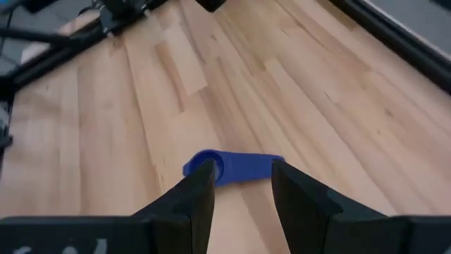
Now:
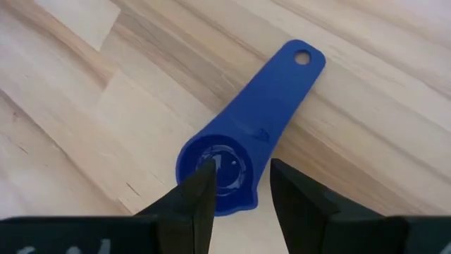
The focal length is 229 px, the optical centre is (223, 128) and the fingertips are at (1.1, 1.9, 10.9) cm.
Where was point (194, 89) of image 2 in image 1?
[219, 134]
